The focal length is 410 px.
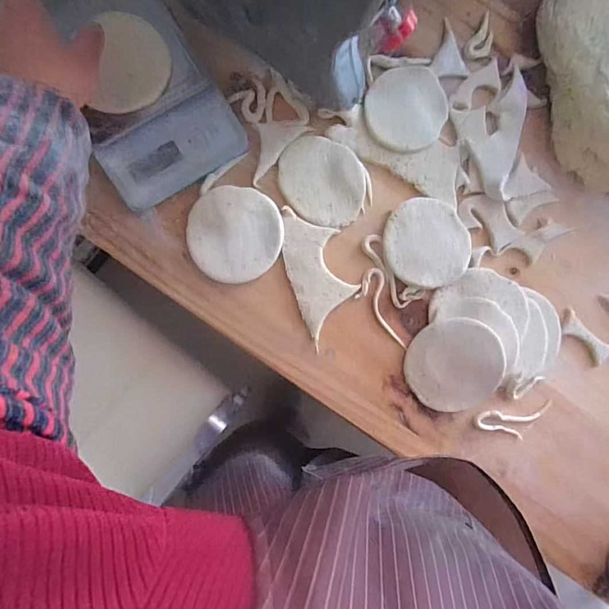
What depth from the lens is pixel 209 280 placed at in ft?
1.60

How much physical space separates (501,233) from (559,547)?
379 mm

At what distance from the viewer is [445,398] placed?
0.49 m

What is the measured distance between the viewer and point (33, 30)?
344 millimetres

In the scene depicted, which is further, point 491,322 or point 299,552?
point 491,322

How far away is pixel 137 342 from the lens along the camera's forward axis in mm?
600

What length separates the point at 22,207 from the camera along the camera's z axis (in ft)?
0.88

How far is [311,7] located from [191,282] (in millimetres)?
300

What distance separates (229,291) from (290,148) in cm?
18.9

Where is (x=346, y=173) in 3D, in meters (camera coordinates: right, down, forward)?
(0.050, -0.159, 0.500)

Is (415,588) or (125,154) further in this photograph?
(125,154)

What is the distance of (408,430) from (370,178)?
30.5cm

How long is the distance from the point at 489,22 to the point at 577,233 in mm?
297

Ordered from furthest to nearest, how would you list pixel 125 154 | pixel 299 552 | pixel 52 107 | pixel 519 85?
pixel 519 85, pixel 125 154, pixel 52 107, pixel 299 552

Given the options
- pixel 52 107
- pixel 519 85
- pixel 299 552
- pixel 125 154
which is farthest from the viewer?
pixel 519 85

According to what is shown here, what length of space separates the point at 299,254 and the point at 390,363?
170 millimetres

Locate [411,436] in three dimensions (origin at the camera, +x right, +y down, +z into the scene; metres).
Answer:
(0.126, 0.156, 0.488)

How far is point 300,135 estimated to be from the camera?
0.51m

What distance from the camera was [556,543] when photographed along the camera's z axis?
489mm

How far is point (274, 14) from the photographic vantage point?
0.41m

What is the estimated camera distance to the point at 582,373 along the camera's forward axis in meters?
0.51

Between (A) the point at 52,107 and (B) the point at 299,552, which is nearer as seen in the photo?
(B) the point at 299,552

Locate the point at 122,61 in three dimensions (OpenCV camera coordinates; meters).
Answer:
(-0.196, -0.260, 0.445)
